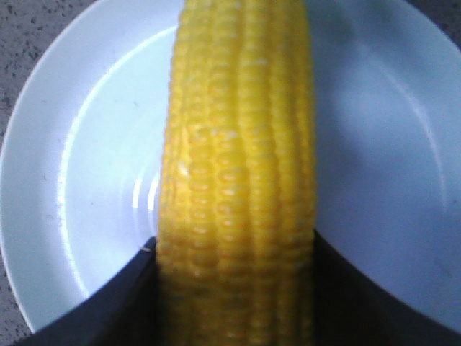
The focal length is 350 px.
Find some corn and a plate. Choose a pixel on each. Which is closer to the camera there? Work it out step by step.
Corn: at (235, 221), depth ≈ 8.6 cm
Plate: at (82, 147), depth ≈ 14.8 cm
Depths: 8.6 < 14.8
Closer: corn
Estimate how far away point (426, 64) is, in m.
0.114
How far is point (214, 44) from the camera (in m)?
0.093
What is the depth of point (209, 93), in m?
0.092
